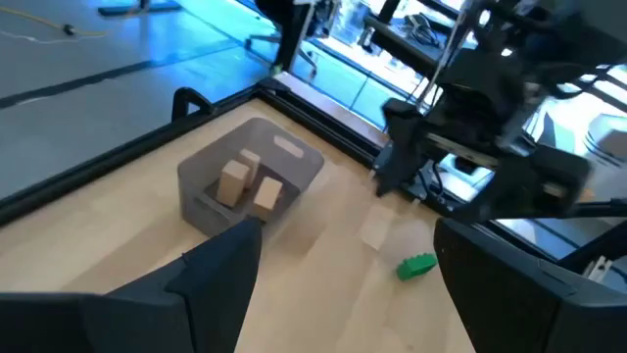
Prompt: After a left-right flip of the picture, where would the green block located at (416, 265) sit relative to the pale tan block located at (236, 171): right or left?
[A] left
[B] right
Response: [A] left

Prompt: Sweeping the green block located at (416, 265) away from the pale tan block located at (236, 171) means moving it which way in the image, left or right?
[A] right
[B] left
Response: [A] right

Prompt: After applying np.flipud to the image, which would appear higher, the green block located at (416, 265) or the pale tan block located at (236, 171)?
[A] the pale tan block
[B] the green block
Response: [B] the green block

